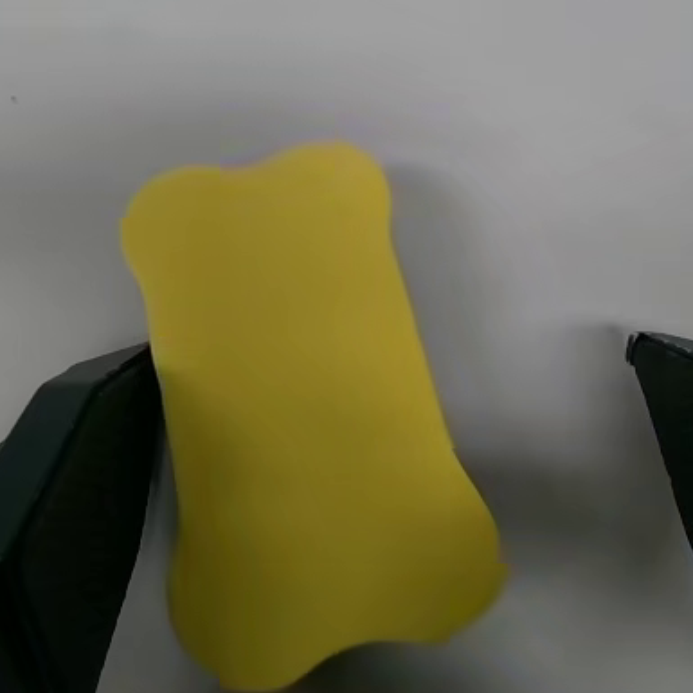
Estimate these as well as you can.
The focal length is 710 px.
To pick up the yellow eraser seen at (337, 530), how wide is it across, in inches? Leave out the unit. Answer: 1.3
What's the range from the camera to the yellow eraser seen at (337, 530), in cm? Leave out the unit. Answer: 8.2
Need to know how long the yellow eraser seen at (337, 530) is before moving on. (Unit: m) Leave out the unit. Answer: 0.062
